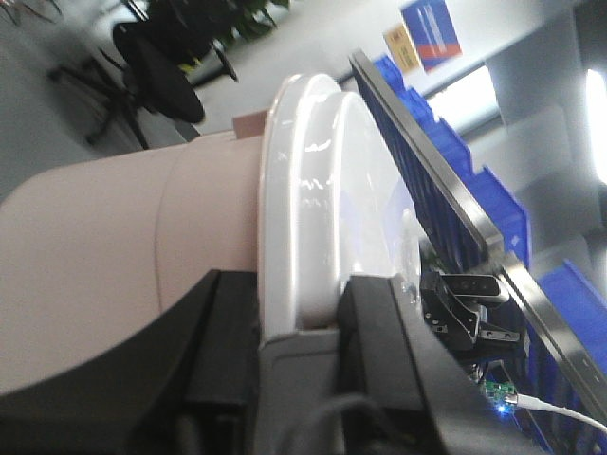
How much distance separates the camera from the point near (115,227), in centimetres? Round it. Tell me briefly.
Depth: 15 cm.
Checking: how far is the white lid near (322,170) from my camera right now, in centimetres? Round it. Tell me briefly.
Depth: 12 cm.
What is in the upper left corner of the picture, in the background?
It looks like a black office chair, out of focus.
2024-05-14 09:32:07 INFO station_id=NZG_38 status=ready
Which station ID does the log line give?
The station ID is NZG_38.
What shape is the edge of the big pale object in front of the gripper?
Curved and rounded
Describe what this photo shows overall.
A dark gripper at the bottom is right up against a pale, rounded object with a white rim, which fills much of the view. The scene is tilted, with a row of blue bins along a metal rail on the right. A blurry office chair and plants can be seen in the background.
